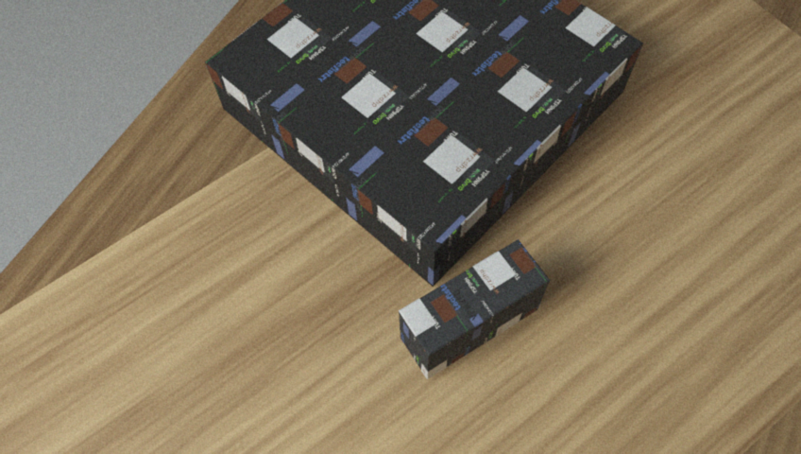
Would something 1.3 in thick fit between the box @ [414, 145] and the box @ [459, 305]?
no
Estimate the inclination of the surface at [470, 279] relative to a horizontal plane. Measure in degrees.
0 degrees
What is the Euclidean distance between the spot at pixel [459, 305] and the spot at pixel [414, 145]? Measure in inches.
4.4 in
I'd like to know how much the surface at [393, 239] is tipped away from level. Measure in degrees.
90 degrees
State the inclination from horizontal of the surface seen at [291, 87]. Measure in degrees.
0 degrees
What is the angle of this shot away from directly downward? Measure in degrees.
26 degrees
